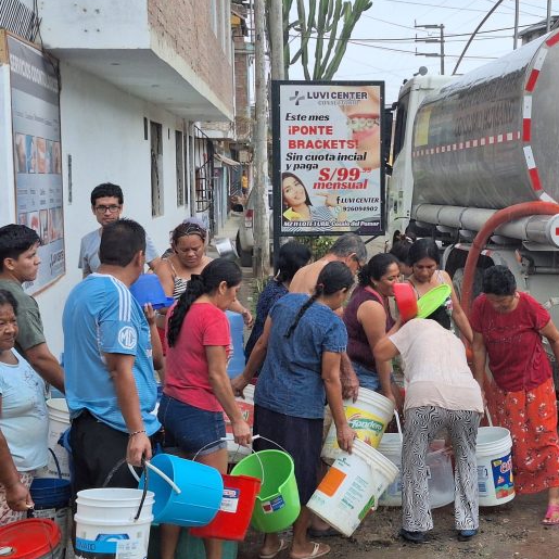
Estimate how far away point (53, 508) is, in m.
4.215
